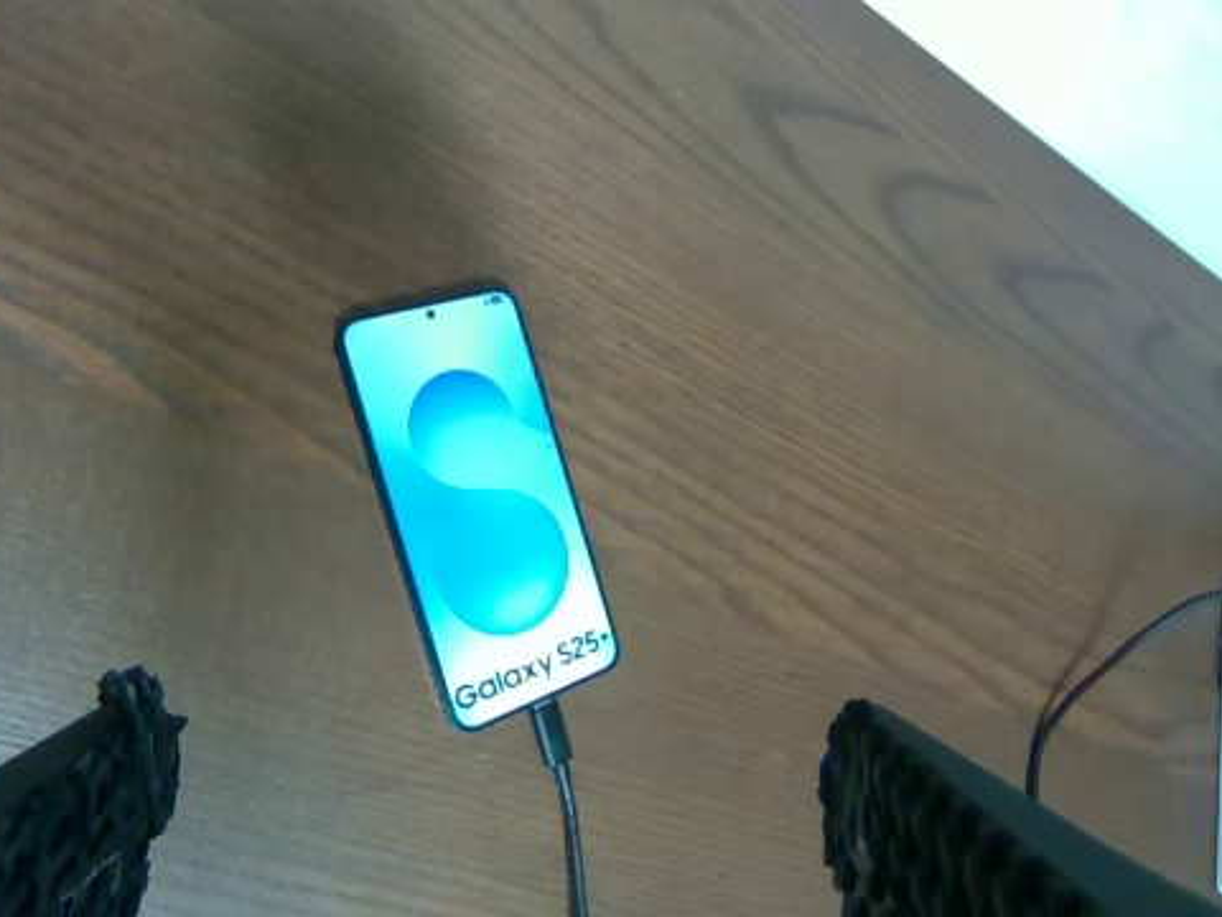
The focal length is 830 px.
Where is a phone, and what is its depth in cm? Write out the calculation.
Pixel: (446, 390)
Edge pixels: (417, 296), (538, 699)
Apparent size = √((538 − 417)² + (699 − 296)²) = 421 px
Physical size ≈ 15.8 cm
Distance = focal length × physical size / apparent size = 830 × 15.8 / 421 = 31.1 cm
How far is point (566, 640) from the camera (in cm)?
32.0
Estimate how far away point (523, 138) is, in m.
0.349
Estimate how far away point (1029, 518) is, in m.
0.464
